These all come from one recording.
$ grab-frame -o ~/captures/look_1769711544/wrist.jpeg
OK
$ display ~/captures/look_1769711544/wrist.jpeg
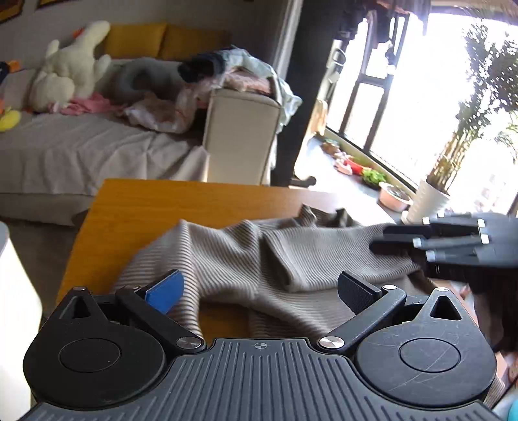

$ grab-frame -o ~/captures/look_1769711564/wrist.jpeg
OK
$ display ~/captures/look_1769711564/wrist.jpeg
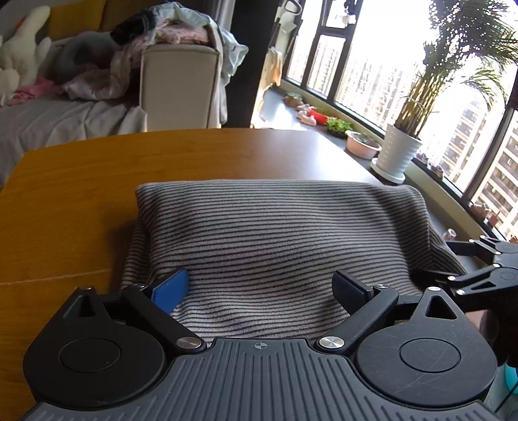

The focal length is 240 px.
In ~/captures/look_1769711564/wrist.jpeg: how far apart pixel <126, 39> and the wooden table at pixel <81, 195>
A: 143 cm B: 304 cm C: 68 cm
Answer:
C: 68 cm
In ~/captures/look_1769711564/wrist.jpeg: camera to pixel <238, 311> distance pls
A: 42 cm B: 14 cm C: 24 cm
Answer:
B: 14 cm
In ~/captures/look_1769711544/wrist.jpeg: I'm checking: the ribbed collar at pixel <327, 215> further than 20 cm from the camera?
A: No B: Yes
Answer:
B: Yes
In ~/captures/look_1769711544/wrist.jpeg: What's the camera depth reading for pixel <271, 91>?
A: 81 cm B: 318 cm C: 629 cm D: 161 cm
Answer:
A: 81 cm
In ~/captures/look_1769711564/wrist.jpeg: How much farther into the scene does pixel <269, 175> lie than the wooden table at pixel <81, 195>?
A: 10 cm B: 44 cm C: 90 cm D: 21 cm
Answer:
A: 10 cm
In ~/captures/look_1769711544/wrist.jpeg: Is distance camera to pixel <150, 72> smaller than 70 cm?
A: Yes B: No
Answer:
B: No
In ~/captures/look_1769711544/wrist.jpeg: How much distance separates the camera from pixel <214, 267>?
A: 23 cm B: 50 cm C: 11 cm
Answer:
A: 23 cm
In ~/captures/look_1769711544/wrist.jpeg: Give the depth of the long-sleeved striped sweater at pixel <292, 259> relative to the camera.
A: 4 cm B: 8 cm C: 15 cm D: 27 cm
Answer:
D: 27 cm
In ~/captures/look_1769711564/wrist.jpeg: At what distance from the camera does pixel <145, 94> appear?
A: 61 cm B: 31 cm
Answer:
A: 61 cm
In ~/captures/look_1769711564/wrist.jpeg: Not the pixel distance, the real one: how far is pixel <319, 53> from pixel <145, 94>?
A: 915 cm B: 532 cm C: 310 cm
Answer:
C: 310 cm
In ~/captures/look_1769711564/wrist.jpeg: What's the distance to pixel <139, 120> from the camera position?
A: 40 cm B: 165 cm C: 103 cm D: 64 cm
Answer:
D: 64 cm
